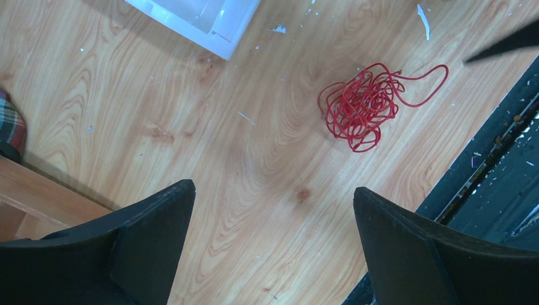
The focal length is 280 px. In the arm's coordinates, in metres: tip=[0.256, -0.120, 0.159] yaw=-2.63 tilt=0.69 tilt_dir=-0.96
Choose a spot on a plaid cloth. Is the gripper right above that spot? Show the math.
Plaid cloth: at (12, 122)
Going straight down, the gripper lands at: (286, 147)
Error right in the image ≈ -0.295 m
Error up in the image ≈ 0.022 m
Image right, in the arm's axes = (cos(yaw), sin(yaw)) = (cos(-2.63), sin(-2.63)) = (-0.872, -0.490)
Image up, in the arm's axes = (-sin(yaw), cos(yaw)) = (0.490, -0.872)
Move = error right × image right + error up × image up = -0.295 × (-0.872, -0.490) + 0.022 × (0.490, -0.872) = (0.268, 0.125) m
New position = tip + move = (0.256, -0.120) + (0.268, 0.125) = (0.524, 0.005) m
Length of the move = √(0.268² + 0.125²) = 0.296 m
Lined up (within 0.02 m)? 0.296 ≥ 0.02, so no
